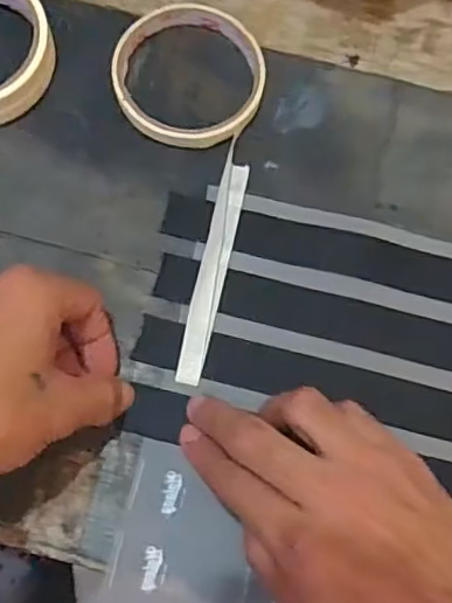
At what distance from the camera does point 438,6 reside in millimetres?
417

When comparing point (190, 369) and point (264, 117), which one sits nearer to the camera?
point (190, 369)

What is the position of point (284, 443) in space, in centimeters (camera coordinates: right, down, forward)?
(2.5, 6.0, 28.9)

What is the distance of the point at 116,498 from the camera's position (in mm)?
329

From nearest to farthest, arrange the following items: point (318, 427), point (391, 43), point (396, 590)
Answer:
point (396, 590) < point (318, 427) < point (391, 43)

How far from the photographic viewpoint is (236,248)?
0.38 metres

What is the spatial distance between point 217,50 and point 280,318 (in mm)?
167

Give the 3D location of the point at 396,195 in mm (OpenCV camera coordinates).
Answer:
(96, -60, 384)

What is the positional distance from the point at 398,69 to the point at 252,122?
0.10 metres

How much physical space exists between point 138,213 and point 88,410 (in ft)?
0.41

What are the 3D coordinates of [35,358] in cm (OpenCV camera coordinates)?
(-7.6, 2.2, 26.6)

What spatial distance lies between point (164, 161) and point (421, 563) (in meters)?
0.24

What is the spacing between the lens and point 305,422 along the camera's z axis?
11.59 inches

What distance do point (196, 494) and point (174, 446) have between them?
26 mm

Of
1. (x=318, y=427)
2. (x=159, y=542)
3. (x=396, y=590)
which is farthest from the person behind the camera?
(x=159, y=542)

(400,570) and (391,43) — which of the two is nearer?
(400,570)

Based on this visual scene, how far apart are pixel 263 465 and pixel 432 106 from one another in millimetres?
239

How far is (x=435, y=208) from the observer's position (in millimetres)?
387

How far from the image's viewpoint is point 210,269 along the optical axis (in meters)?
0.36

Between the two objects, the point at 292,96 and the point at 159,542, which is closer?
the point at 159,542

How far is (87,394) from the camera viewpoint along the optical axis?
0.29 metres

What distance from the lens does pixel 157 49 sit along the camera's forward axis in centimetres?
39.9

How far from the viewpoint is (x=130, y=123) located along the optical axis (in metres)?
0.38
